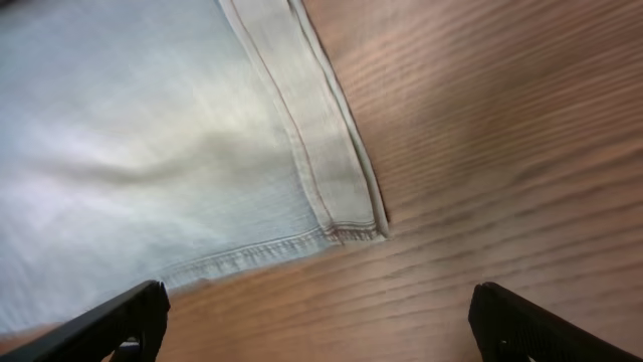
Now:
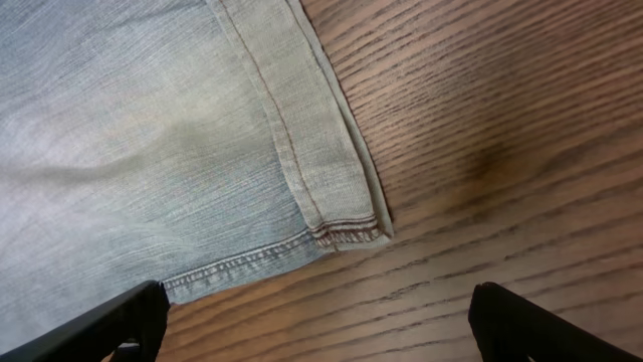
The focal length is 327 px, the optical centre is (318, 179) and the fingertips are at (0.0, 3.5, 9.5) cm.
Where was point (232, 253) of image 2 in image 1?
[256, 242]
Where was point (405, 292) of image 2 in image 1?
[403, 272]
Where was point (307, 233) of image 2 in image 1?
[319, 230]
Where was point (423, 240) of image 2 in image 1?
[418, 232]
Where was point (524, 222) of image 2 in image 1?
[500, 220]
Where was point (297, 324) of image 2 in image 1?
[315, 296]
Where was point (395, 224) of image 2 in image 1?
[393, 222]
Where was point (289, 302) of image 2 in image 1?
[308, 279]
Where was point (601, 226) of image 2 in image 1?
[560, 224]
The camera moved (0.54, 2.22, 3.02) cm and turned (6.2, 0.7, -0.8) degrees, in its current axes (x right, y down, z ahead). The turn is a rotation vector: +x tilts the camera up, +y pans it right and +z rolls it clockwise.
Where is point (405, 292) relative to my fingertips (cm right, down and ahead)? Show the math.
Same point in image 1: (403, 272)
Lens distortion: small
Corrected for the turn = (403, 272) rotated by (-6.2, -0.7, 0.8) degrees = (400, 312)
Parallax in y = 312 − 292 = 20 px
Pixels from centre = 312 − 179 = 133 px
Depth = (focal length × move down − pixels from centre × move ahead) / parallax = (327 × 2.22 − 133 × 3.02) / 20 = (725.94 − 401.66) / 20 = 324.28 / 20 = 16.2 cm
Right of the camera = (x − centre x) × depth / focal length = (405 − 318) × 16.2 / 327 = 4.3 cm
Down from the camera = (y − centre y) × depth / focal length = (292 − 179) × 16.2 / 327 = 5.6 cm
From the fingertips = (right, down, depth) − fingertips = (4.3, 5.6, 16.2) − (0.0, 3.5, 9.5) = (4.3, 2.1, 6.7) cm
Would the fingertips close on that exact spot? no
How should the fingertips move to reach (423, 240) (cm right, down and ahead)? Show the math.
Same point in image 1: (418, 232)
Lens distortion: small
Corrected for the turn = (418, 232) rotated by (-6.2, -0.7, 0.8) degrees = (415, 270)
Parallax in y = 270 − 240 = 30 px
Pixels from centre = 270 − 179 = 91 px
Depth = (focal length × move down − pixels from centre × move ahead) / parallax = (327 × 2.22 − 91 × 3.02) / 30 = (725.94 − 274.82) / 30 = 451.12 / 30 = 15.0 cm
Right of the camera = (x − centre x) × depth / focal length = (423 − 318) × 15.0 / 327 = 4.8 cm
Down from the camera = (y − centre y) × depth / focal length = (240 − 179) × 15.0 / 327 = 2.8 cm
From the fingertips = (right, down, depth) − fingertips = (4.8, 2.8, 15.0) − (0.0, 3.5, 9.5) = (4.8, -0.7, 5.5) cm
Would the fingertips close on that exact spot? no
